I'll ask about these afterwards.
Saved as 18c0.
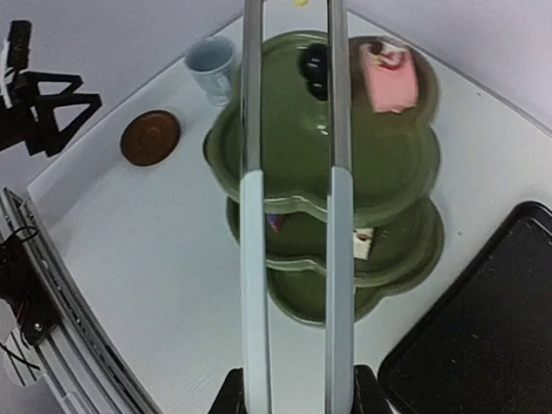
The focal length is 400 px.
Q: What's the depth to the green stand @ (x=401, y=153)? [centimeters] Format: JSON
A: {"answer_cm": 29.7}
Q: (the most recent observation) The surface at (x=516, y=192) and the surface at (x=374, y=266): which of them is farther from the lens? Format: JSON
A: {"answer": "surface at (x=516, y=192)"}
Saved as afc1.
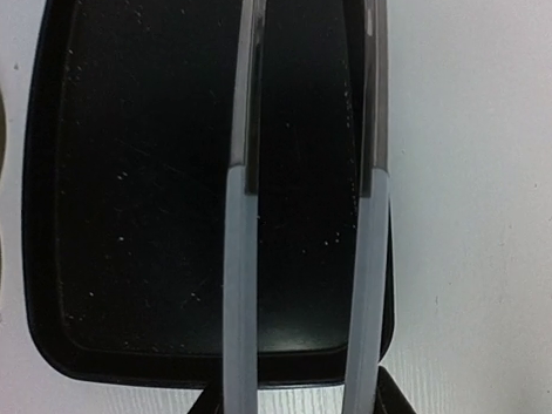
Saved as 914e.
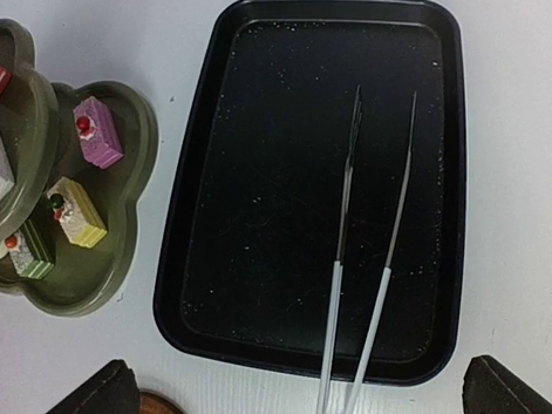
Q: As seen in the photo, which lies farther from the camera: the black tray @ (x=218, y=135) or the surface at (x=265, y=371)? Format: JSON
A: {"answer": "black tray @ (x=218, y=135)"}
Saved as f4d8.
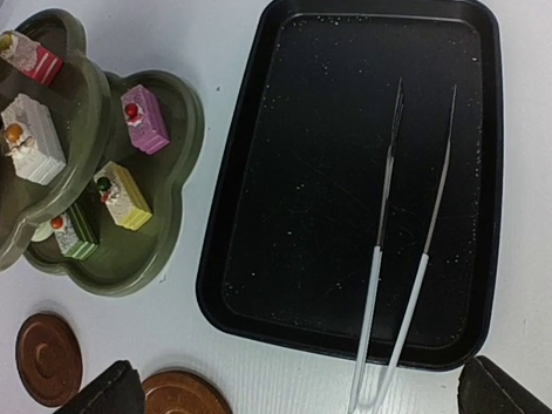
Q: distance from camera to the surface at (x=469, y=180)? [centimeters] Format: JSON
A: {"answer_cm": 31.4}
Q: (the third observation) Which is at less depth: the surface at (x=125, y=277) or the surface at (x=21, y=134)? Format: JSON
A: {"answer": "surface at (x=21, y=134)"}
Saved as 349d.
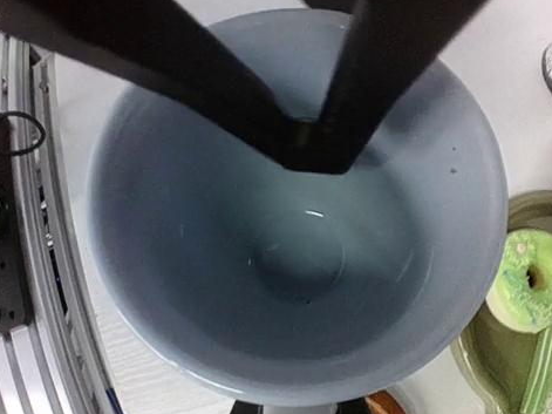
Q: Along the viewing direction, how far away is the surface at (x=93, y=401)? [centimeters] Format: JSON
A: {"answer_cm": 25.5}
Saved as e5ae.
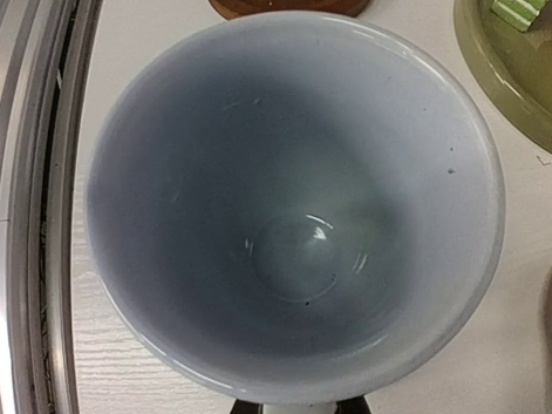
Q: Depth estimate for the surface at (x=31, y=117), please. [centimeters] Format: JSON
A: {"answer_cm": 19.5}
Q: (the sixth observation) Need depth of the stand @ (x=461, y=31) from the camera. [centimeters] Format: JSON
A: {"answer_cm": 20.1}
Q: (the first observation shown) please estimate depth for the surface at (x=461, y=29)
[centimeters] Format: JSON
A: {"answer_cm": 57.3}
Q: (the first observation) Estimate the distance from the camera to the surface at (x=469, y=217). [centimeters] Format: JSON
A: {"answer_cm": 51.9}
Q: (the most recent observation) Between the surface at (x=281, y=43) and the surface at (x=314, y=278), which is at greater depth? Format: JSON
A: {"answer": "surface at (x=314, y=278)"}
